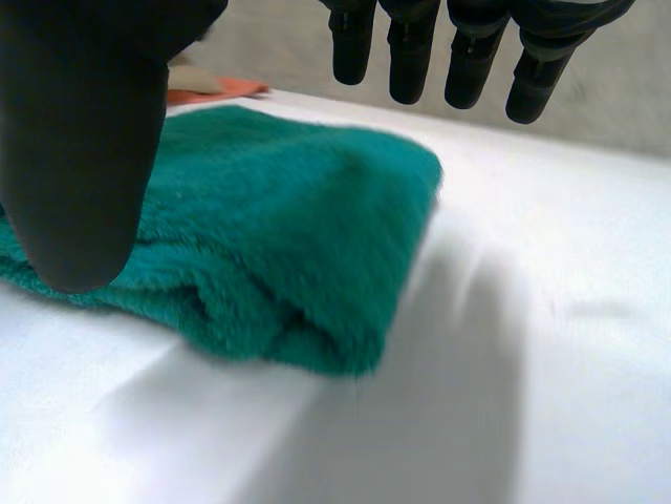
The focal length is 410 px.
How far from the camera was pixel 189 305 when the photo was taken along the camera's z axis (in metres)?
0.142

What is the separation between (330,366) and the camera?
0.139 metres

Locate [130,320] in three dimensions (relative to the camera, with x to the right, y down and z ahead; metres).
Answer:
(-0.076, 0.027, 0.155)

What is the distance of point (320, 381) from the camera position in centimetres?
13.8

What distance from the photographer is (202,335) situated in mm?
142

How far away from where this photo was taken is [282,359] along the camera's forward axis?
0.468 feet

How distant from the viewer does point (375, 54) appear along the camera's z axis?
690 mm

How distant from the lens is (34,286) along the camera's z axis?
6.47 inches

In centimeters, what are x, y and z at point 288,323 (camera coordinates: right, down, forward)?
(-1.5, 2.6, 14.3)

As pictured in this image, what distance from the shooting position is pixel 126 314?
0.517ft

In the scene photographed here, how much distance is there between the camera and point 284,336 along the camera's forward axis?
0.143 m
